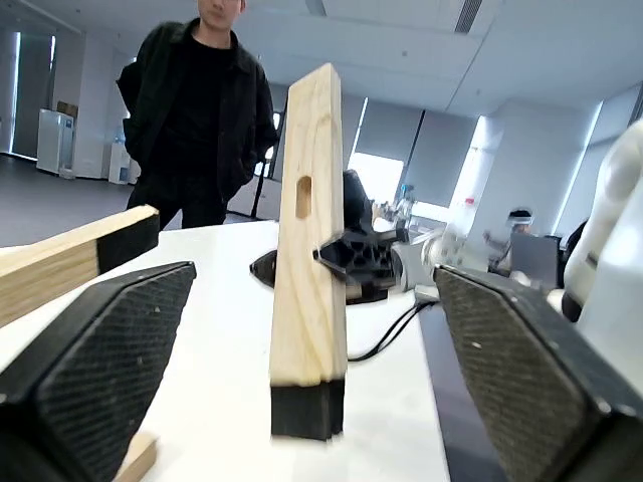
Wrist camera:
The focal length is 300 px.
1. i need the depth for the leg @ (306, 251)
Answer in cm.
approximately 18.6 centimetres
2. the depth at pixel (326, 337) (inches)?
approximately 6.4 inches
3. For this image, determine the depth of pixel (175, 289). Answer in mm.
approximately 87 millimetres
